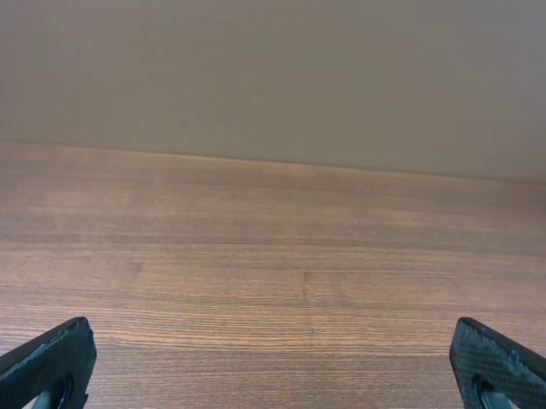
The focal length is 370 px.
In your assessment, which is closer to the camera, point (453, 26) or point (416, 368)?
point (416, 368)

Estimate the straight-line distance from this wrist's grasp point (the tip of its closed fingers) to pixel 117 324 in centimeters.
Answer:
25.1

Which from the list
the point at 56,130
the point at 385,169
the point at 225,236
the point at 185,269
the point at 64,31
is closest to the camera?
the point at 185,269

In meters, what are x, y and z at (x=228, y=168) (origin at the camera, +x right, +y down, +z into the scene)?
(-0.070, -0.056, 0.580)

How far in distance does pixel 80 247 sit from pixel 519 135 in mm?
697

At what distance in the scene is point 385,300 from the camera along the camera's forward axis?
36.1 centimetres

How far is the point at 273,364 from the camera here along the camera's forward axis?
286 mm

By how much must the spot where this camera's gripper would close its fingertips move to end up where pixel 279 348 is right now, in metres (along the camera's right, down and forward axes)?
(0.005, 0.083, 0.204)

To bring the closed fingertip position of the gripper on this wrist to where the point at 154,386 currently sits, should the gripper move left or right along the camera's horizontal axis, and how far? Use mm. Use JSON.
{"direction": "left", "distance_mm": 84}

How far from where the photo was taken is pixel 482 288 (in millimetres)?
394

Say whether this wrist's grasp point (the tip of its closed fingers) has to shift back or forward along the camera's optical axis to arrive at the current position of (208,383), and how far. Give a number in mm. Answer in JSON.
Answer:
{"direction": "forward", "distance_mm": 171}

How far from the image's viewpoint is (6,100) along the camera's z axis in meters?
0.55

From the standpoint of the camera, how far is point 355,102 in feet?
1.92

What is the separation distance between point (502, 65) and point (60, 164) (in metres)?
0.68

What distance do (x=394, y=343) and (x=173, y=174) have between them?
37.7 centimetres

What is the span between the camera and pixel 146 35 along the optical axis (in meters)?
0.52

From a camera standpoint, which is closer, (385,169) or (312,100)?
(312,100)

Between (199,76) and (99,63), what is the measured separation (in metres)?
0.14

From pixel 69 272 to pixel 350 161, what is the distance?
1.504 feet

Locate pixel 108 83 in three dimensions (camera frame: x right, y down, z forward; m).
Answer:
(-0.243, -0.179, 0.546)

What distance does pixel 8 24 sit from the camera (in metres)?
0.50

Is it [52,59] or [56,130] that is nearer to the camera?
[52,59]

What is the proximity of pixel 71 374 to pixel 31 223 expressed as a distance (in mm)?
388

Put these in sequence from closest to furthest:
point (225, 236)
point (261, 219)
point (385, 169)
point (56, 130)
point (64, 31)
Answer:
point (225, 236) < point (261, 219) < point (64, 31) < point (56, 130) < point (385, 169)

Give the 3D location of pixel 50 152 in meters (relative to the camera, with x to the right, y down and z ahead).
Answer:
(-0.339, -0.079, 0.562)

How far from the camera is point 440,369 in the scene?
0.977 feet

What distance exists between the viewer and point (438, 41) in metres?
0.54
